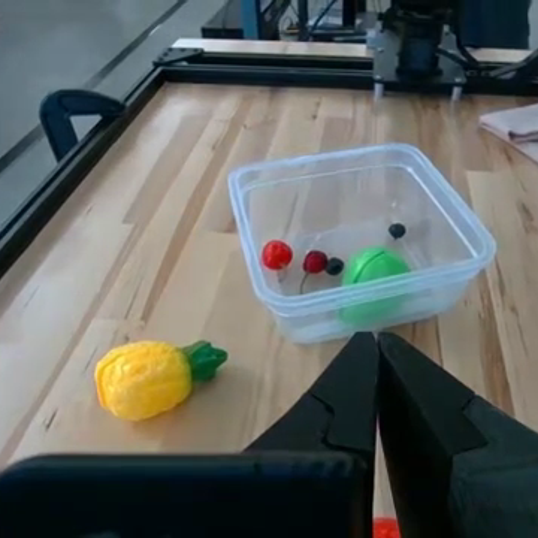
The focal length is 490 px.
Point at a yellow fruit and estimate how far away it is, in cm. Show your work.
Pixel: (148, 372)
Edges: (98, 390), (224, 359)
Apparent size = √((224 − 98)² + (390 − 359)²) = 130 px
Actual size ≈ 7.7 cm
Depth = focal length × actual size ÷ apparent size = 490 × 7.7 ÷ 130 = 29.0 cm
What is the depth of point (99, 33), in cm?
371.7
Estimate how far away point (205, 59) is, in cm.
74.2
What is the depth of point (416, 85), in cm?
65.8
